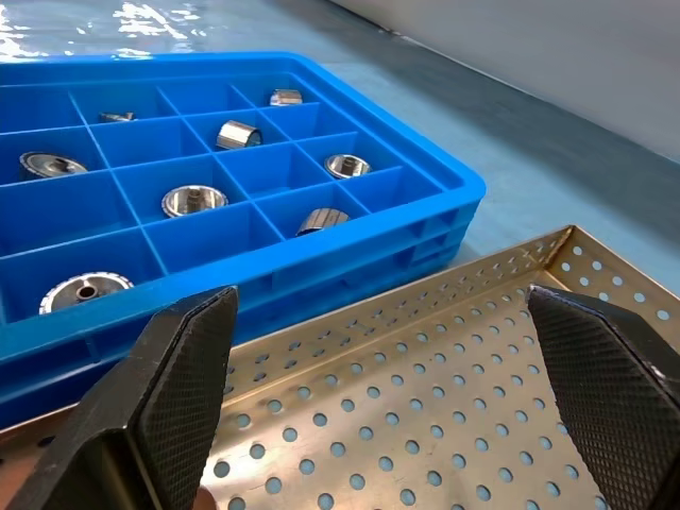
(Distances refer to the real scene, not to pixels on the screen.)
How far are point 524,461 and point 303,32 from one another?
2.052 ft

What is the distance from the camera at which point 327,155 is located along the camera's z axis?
293 mm

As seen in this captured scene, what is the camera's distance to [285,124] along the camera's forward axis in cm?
31.7

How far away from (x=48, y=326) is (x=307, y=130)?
0.248 metres

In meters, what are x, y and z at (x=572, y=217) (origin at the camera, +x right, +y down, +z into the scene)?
(0.195, -0.031, 0.336)

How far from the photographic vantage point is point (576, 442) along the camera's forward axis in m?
0.080

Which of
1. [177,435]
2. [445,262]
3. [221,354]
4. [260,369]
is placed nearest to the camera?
[177,435]

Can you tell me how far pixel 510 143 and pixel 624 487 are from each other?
1.380ft

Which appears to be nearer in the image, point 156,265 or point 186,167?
point 156,265

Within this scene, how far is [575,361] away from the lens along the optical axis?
80 mm

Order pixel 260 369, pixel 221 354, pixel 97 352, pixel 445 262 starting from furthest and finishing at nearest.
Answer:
pixel 445 262 → pixel 260 369 → pixel 97 352 → pixel 221 354

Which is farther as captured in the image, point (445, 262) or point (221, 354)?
point (445, 262)

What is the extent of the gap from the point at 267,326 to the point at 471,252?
0.508ft

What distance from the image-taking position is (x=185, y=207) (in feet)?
0.725

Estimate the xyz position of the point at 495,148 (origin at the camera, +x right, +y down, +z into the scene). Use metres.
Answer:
(0.163, -0.107, 0.416)

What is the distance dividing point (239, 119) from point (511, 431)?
25.3 cm

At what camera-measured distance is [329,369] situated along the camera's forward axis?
189 millimetres

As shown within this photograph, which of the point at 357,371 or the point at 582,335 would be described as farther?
the point at 357,371

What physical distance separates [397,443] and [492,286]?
0.388 feet

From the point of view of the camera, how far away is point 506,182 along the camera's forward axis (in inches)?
14.32

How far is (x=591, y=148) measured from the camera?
0.462 m

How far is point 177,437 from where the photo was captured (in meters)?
0.065

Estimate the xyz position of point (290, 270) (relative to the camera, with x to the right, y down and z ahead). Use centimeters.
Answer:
(-1.7, 0.6, 17.0)
